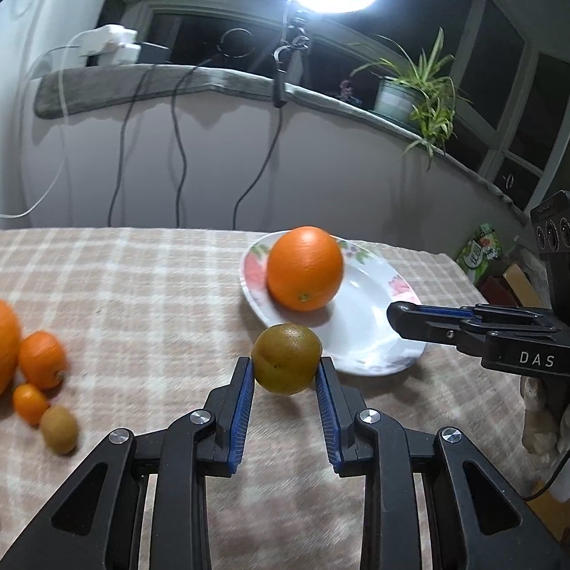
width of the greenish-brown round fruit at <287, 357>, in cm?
Best guess: 2.9 cm.

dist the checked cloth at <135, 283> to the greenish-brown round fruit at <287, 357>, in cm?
Roughly 16.9 cm in a straight line.

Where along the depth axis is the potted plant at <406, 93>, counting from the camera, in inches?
It's about 17.0 in away.

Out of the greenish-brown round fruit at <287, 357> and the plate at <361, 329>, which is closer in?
Closer: the greenish-brown round fruit

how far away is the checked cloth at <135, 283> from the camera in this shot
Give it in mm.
211 mm.

